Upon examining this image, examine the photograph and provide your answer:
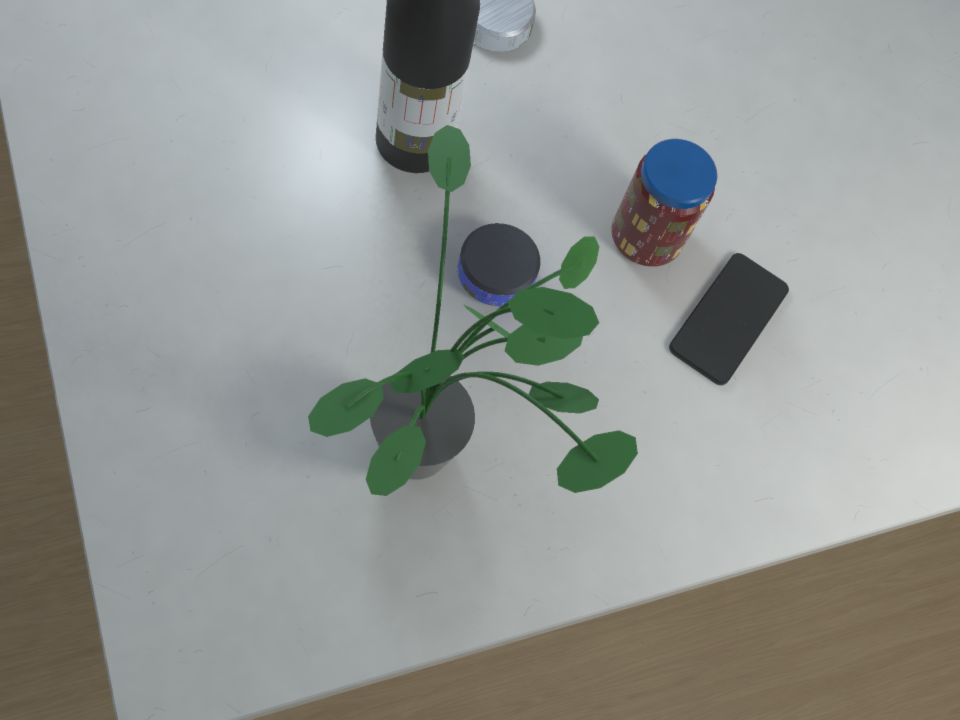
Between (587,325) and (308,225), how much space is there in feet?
1.65

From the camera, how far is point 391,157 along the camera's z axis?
1.30m

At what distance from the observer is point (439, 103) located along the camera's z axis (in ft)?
3.94

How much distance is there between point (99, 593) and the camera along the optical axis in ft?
3.59

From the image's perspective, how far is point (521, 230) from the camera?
126.6 centimetres

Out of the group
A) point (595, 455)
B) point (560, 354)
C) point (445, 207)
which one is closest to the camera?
point (595, 455)

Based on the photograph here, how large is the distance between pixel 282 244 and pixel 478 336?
1.170 feet

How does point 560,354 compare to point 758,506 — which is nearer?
point 560,354

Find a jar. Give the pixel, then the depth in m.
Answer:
(664, 202), 1.189 m

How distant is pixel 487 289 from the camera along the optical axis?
4.043 feet

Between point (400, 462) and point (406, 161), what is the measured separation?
0.44 metres

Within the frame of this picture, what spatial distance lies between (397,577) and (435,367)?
27.2 centimetres

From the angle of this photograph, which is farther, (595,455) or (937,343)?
(937,343)

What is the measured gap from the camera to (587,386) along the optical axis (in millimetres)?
1239

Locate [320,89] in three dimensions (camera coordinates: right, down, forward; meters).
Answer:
(-0.179, -0.304, 1.342)

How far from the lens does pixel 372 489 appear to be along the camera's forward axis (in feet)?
3.16

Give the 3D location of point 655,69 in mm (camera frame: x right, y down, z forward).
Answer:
(208, -344, 1412)

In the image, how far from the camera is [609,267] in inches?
51.13
